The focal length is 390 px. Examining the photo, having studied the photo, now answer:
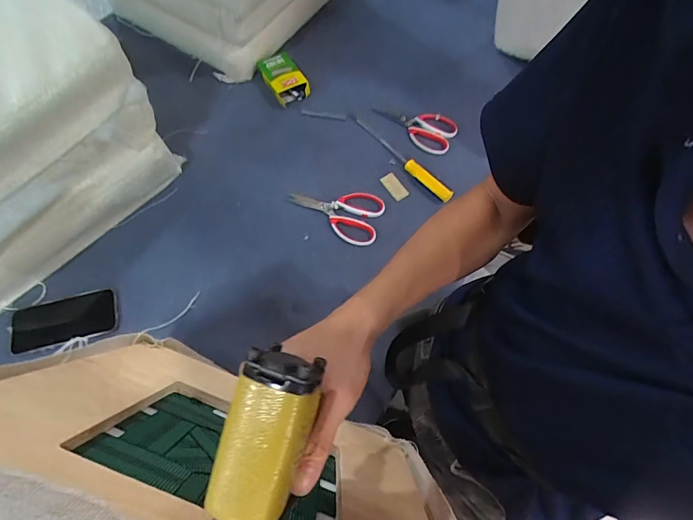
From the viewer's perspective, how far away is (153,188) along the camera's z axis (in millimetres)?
775

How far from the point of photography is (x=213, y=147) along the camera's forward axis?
2.784 feet

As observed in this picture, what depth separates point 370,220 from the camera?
75.2 centimetres

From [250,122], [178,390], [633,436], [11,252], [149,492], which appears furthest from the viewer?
[250,122]

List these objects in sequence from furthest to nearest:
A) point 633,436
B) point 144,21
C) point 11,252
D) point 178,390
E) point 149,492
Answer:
point 144,21
point 11,252
point 178,390
point 149,492
point 633,436

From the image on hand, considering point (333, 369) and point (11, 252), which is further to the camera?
point (11, 252)

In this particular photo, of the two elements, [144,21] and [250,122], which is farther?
[144,21]

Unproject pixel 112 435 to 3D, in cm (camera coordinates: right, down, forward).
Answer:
(-21.9, 16.5, 36.7)

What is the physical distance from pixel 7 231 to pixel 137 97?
0.306m

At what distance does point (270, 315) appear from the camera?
27.40 inches

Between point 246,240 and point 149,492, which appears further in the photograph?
point 246,240

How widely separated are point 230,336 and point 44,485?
408mm

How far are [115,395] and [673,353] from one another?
475mm

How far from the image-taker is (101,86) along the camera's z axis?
2.061 feet

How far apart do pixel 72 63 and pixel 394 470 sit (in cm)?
75.1

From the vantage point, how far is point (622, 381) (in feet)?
0.818

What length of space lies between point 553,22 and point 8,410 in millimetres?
979

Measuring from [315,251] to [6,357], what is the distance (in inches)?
20.75

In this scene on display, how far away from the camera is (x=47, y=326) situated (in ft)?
2.510

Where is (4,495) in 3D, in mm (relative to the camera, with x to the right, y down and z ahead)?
(-209, 144, 239)

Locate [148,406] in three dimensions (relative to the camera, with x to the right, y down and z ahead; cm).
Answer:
(-22.5, 16.6, 44.3)

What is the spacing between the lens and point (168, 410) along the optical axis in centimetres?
45.8

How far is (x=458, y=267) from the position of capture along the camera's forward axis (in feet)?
1.234
